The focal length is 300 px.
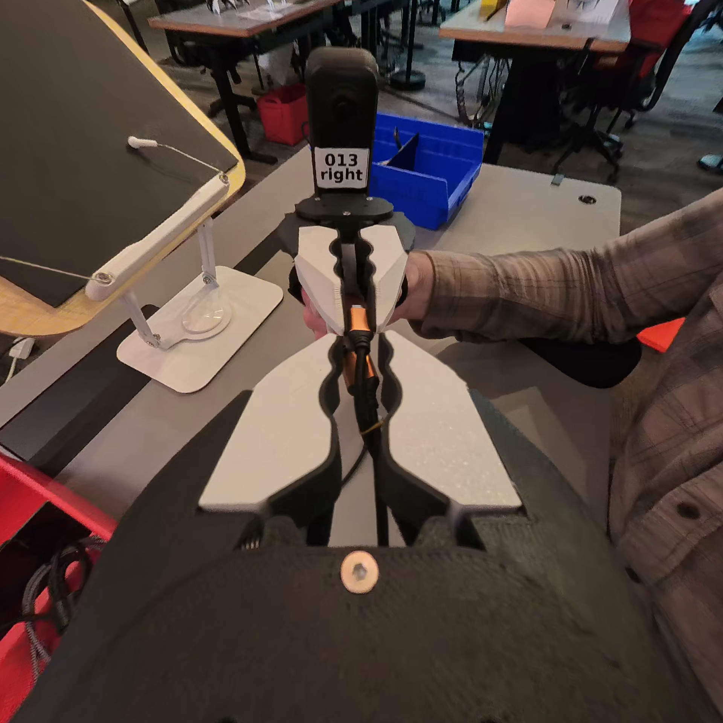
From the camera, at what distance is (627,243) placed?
0.338m

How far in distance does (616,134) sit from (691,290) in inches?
129.40

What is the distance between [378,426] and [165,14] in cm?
309.4

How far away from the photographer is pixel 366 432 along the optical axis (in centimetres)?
12.9

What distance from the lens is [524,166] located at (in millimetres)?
2217

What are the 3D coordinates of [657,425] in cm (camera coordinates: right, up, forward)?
(27.7, -6.0, 28.4)

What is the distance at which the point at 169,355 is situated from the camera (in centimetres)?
44.0

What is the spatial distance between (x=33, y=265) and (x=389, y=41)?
5299 millimetres

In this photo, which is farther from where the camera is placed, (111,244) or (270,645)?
(111,244)

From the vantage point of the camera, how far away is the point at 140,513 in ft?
0.200

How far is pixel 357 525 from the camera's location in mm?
319

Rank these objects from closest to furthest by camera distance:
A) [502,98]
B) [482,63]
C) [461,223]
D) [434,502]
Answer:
1. [434,502]
2. [461,223]
3. [502,98]
4. [482,63]

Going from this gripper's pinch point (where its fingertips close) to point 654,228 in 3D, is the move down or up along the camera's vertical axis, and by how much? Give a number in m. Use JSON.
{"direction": "up", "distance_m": 0.130}

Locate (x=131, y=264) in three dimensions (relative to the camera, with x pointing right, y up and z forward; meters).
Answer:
(-0.219, 0.092, 0.289)

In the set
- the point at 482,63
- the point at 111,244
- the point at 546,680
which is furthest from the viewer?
the point at 482,63

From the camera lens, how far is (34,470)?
328 millimetres

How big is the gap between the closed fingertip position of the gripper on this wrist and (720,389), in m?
0.318

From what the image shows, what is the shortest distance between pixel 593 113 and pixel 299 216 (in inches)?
110.86

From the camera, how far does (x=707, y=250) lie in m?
0.289

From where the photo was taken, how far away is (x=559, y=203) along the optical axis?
63.8 centimetres

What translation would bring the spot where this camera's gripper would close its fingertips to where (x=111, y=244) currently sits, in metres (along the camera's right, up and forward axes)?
(-0.243, 0.103, 0.152)

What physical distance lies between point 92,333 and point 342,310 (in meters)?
0.526

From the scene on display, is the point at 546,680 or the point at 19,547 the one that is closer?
the point at 546,680

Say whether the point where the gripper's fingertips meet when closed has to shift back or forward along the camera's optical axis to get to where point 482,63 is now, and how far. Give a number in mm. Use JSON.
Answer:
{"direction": "forward", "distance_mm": 3051}

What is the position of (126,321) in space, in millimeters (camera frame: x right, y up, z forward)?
(-376, 65, 486)

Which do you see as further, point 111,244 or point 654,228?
point 654,228

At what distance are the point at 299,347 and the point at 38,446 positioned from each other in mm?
339
